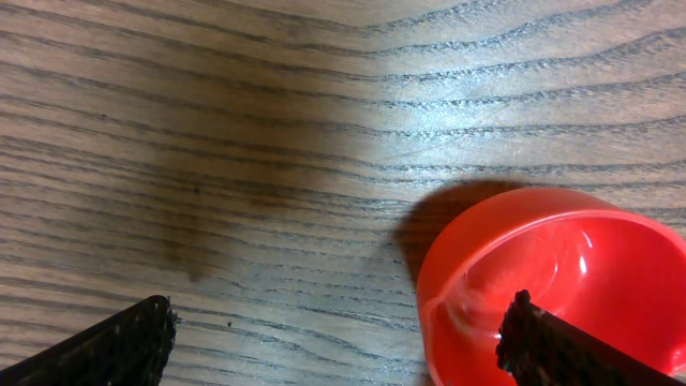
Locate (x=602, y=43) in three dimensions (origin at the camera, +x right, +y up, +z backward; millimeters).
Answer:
(73, 42, -97)

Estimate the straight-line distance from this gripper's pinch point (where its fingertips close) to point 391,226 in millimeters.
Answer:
31

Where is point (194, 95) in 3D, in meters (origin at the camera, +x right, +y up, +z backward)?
(-0.043, 0.028, -0.099)

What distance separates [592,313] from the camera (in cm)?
10.2

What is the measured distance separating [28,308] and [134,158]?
2.51 inches

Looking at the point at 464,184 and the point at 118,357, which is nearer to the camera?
the point at 118,357

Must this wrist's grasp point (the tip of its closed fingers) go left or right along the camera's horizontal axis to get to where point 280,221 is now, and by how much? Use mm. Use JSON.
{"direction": "left", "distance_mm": 19}

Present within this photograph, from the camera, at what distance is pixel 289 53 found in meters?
0.097

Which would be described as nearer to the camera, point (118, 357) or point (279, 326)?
point (118, 357)

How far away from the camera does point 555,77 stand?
0.099 meters

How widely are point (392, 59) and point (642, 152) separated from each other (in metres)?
0.081

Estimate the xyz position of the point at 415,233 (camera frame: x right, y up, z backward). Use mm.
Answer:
(22, -12, -108)

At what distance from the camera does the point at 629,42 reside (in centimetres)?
9.7

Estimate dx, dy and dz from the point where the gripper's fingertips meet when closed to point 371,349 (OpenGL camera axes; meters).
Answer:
(0.010, -0.019, -0.022)

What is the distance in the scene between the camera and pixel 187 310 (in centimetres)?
11.3

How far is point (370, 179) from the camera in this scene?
10.5cm

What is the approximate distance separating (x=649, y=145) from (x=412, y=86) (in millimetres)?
74

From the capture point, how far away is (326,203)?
106 mm

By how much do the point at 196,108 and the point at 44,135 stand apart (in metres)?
0.046

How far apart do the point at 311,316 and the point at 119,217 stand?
0.068 metres

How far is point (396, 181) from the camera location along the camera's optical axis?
10.5cm

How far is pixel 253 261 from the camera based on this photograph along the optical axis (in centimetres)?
11.0

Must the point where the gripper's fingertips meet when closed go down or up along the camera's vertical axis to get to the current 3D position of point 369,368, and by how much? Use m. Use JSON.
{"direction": "down", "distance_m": 0.026}
